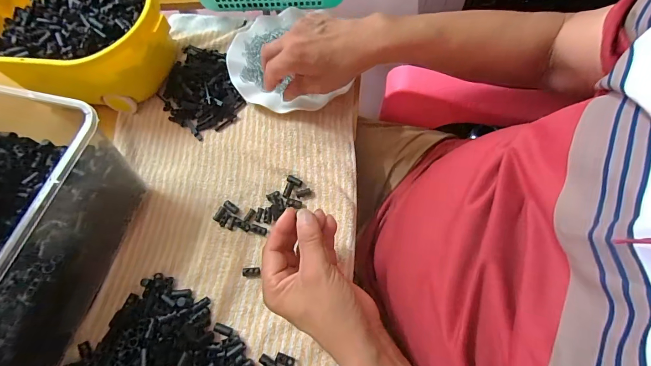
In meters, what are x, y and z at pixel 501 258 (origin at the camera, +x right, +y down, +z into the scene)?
(0.132, 0.057, 0.243)

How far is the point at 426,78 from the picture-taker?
1.455 feet

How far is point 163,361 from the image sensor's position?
0.310m

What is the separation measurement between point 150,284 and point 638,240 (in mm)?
404

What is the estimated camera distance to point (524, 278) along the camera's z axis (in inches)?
9.07

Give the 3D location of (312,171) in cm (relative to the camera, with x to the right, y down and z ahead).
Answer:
(-1.6, -1.4, 40.4)

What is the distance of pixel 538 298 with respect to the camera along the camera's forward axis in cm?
22.1

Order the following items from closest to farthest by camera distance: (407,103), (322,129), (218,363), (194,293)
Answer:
(218,363), (194,293), (322,129), (407,103)

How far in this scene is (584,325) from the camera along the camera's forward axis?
7.67 inches

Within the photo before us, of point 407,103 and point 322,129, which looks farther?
point 407,103

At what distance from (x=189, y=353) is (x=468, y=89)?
456 millimetres

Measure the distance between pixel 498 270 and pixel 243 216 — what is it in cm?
27.0

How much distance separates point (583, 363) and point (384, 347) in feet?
0.433

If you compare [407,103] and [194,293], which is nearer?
[194,293]

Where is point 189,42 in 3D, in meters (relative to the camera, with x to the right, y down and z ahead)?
(-0.210, -0.217, 0.503)

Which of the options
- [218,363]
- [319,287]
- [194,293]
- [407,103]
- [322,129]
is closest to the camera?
[319,287]

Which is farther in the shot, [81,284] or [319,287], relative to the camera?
[81,284]

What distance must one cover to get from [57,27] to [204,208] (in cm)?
29.4

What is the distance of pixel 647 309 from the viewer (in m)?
0.169

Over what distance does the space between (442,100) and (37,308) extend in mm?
521

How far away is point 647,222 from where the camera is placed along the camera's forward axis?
173mm

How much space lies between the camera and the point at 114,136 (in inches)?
18.07

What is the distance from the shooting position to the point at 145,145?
44.0cm
